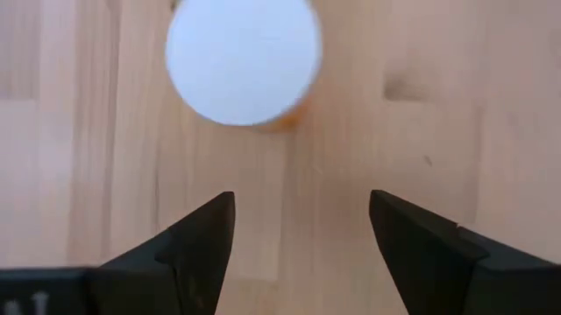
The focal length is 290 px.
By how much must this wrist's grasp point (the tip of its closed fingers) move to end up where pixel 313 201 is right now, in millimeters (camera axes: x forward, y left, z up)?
(37, -7, -3)

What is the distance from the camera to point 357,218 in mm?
143

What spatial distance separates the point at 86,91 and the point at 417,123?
18.1 cm

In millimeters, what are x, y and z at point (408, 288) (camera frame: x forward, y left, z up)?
(82, -37, -38)

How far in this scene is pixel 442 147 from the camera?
0.139 m

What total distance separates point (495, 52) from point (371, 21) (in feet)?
0.202

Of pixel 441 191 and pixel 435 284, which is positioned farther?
pixel 441 191

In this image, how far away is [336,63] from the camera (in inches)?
5.69

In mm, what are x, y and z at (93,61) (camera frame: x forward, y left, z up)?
(159, 105, 55)

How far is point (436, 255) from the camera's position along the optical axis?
6.9 centimetres

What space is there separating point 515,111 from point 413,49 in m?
0.057

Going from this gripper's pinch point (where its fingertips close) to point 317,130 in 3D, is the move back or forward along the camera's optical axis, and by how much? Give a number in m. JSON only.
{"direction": "forward", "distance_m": 0.036}

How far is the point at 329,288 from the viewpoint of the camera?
0.476 feet

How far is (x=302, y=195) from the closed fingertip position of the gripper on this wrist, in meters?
0.037

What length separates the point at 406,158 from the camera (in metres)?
0.141

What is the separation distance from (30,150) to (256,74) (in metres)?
0.160

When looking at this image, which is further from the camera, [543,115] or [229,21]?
[543,115]

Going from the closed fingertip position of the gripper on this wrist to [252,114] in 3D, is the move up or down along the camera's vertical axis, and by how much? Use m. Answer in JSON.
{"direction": "up", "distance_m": 0.032}

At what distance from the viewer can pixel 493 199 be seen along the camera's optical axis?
0.136m

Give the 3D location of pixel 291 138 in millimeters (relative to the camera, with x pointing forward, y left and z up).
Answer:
(147, -6, 11)

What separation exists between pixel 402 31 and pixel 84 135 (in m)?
0.181

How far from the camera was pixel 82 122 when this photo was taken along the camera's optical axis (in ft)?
0.525

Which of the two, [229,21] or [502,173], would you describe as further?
[502,173]

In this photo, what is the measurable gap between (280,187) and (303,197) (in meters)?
0.013

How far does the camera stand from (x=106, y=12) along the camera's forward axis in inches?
6.25
